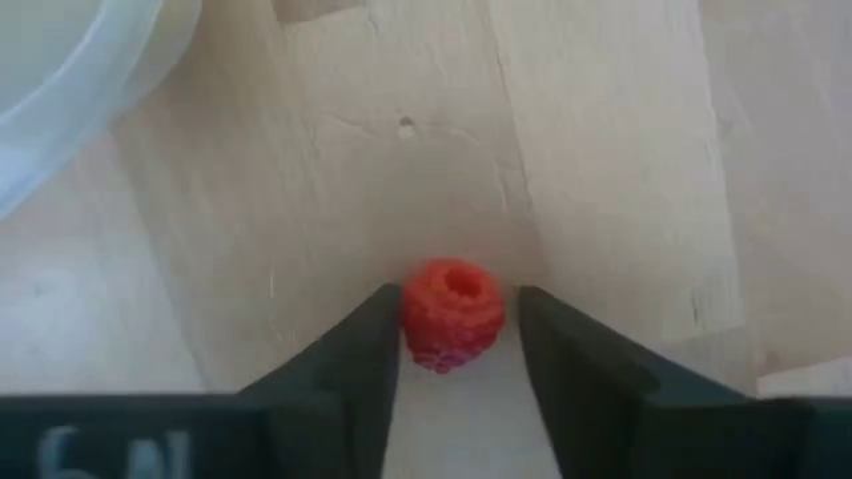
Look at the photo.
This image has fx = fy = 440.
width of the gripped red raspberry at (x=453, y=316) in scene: 2.2 cm
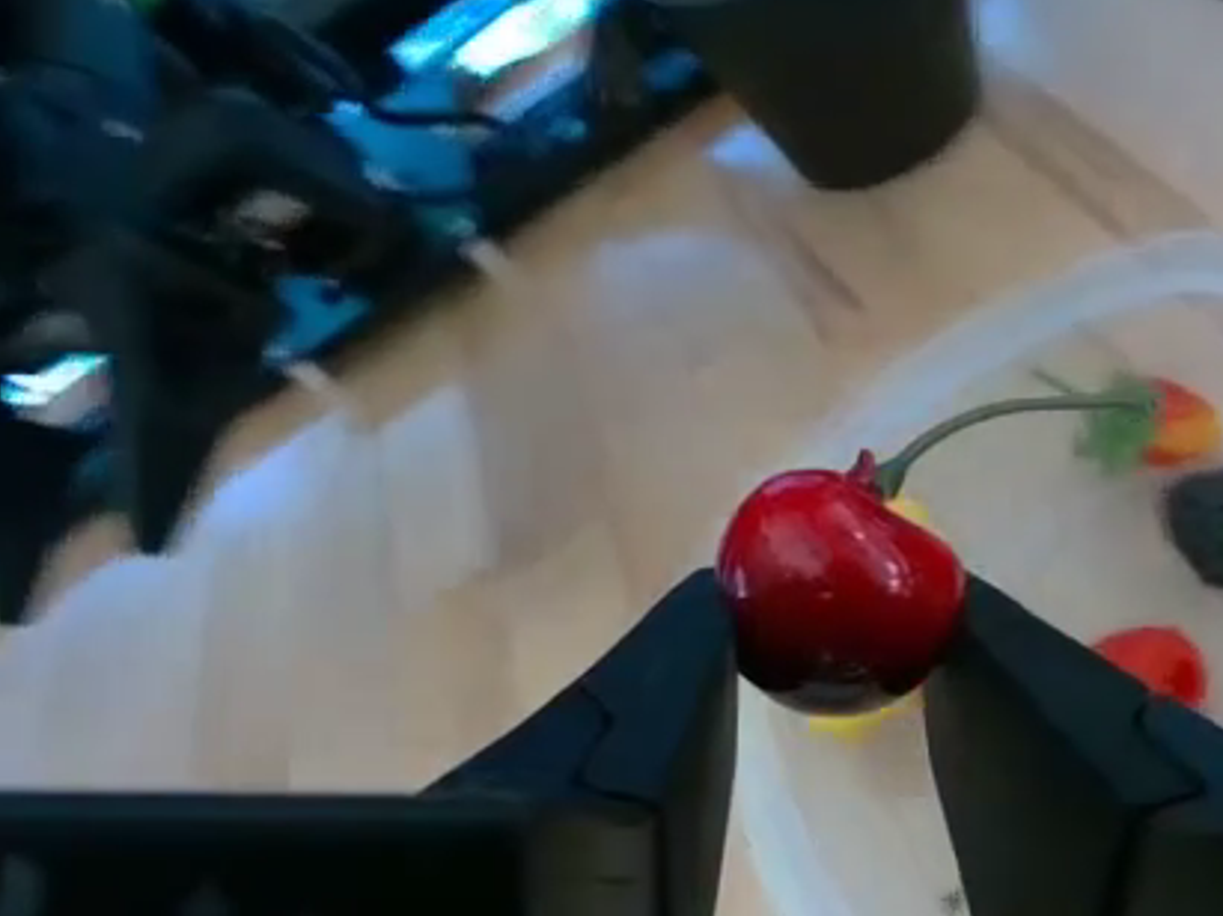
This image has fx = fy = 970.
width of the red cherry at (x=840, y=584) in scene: 2.4 cm
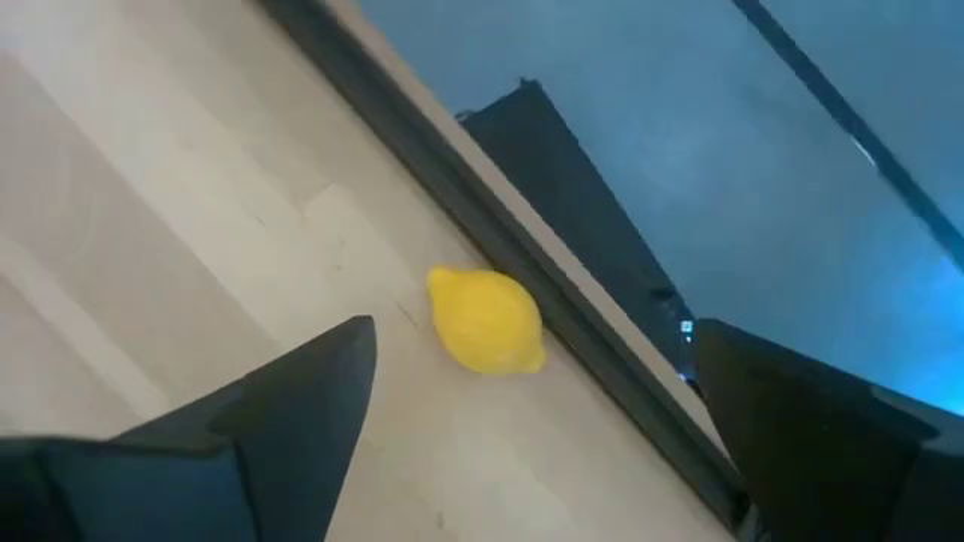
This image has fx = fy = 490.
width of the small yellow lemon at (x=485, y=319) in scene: 4.6 cm
